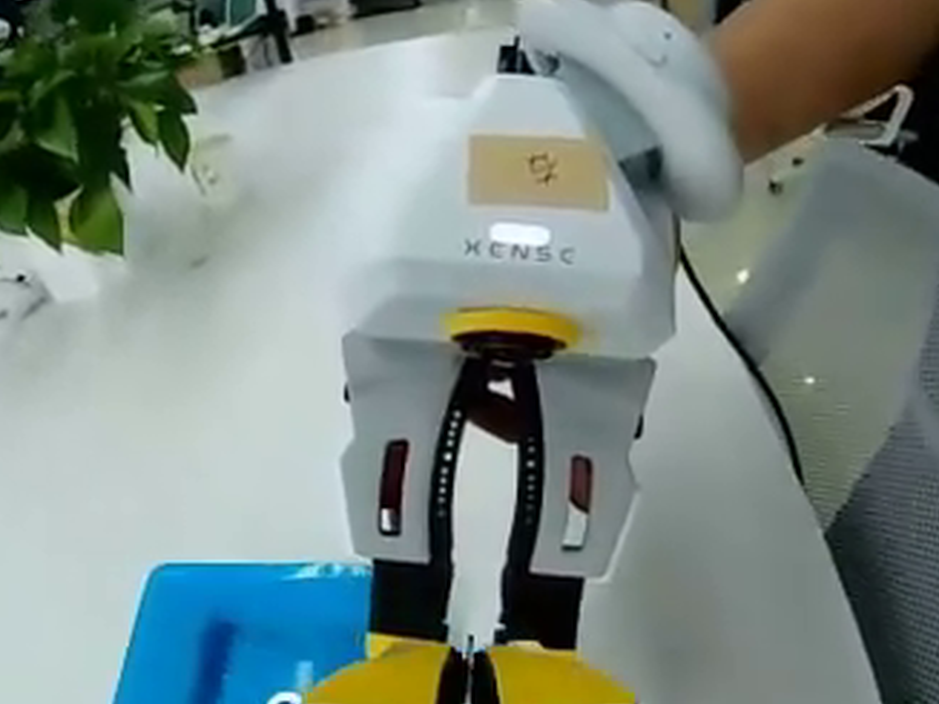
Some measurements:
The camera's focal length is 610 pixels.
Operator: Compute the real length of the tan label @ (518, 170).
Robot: 2.5cm
